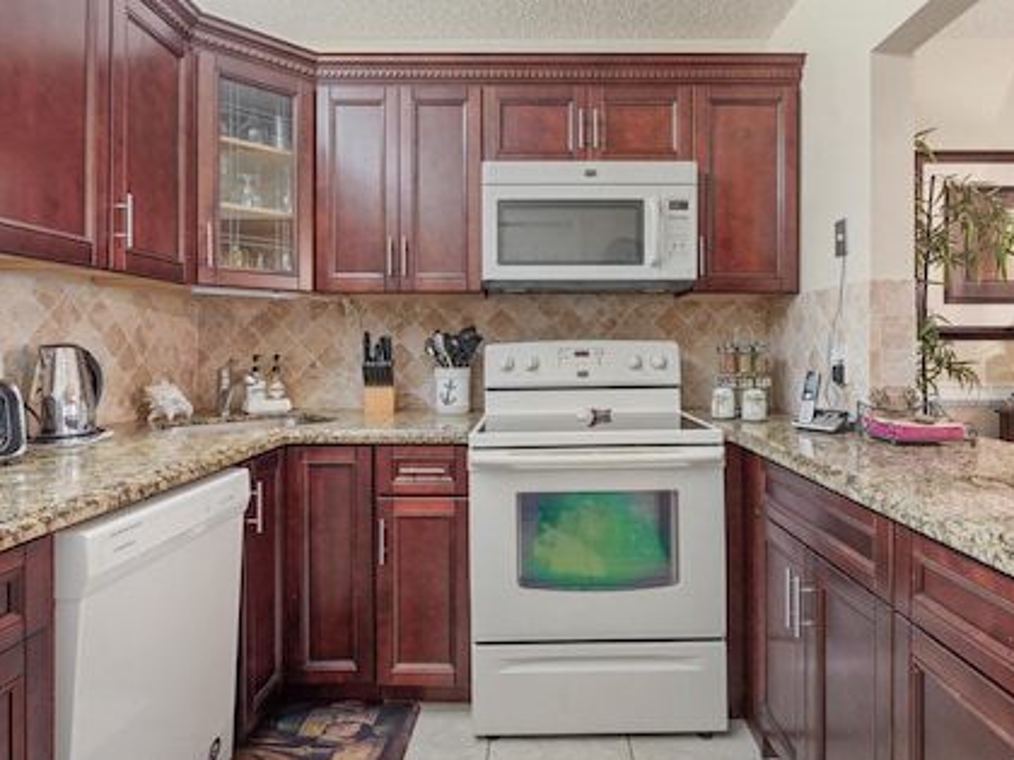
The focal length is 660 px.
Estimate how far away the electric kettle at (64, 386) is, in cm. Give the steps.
Opposite edges: (64, 343), (64, 440)
True size ~ 26.1 cm
Apparent size = 440 - 343 = 97 px
Distance = focal length * true size / apparent size = 660 * 26.1 / 97 = 177.6 cm
